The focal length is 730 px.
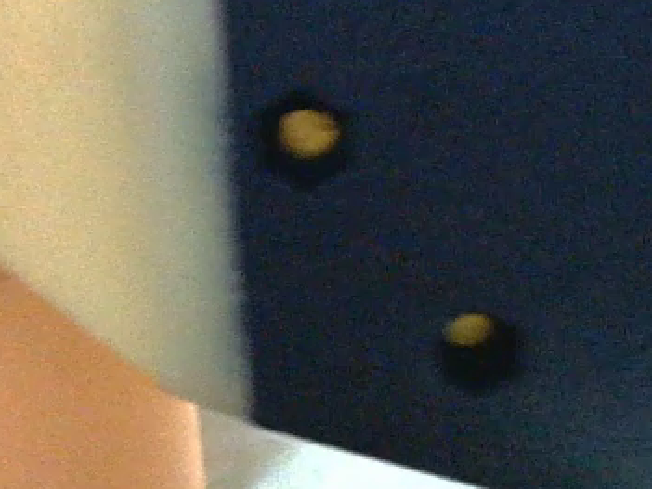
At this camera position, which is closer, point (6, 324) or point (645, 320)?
point (645, 320)

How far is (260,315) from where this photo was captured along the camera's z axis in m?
0.046

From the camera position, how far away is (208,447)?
9.7 cm

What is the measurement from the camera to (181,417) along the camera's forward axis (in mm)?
93

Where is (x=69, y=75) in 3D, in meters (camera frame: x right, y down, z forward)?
(-0.016, -0.011, 0.048)

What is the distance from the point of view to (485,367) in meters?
0.046

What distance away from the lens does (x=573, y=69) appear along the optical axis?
0.129ft

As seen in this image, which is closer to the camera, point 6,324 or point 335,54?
point 335,54

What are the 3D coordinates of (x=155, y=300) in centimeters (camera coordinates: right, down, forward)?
(-1.1, 0.4, 4.8)

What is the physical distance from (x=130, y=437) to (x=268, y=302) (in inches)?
2.02

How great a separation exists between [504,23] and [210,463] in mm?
75

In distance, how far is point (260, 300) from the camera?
0.150 feet

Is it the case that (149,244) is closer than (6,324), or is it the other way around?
(149,244)

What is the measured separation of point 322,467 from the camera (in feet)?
0.362

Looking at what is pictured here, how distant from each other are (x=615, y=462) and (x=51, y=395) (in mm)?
60

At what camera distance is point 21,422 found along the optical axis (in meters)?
0.081

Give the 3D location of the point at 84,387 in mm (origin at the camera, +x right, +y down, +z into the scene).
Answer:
(-26, 16, 85)

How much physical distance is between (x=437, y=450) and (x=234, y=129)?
0.080 feet

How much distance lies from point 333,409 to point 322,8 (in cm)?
2.5

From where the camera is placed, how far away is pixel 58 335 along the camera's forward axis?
0.082m

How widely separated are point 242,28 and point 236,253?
0.043 ft
